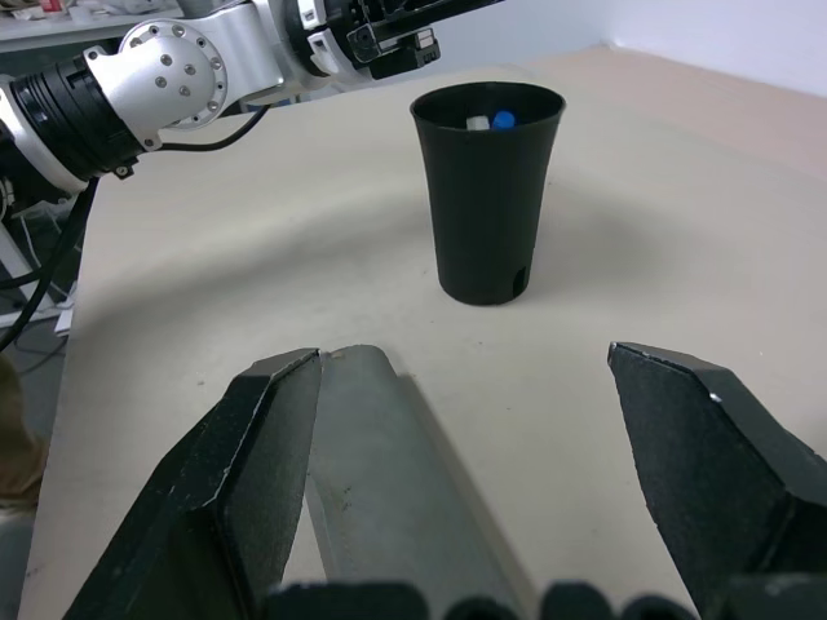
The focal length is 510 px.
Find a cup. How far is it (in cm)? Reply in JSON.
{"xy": [487, 194], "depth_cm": 25.5}
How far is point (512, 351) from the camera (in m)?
0.28
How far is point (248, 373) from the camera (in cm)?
8.2
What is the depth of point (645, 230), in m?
0.36
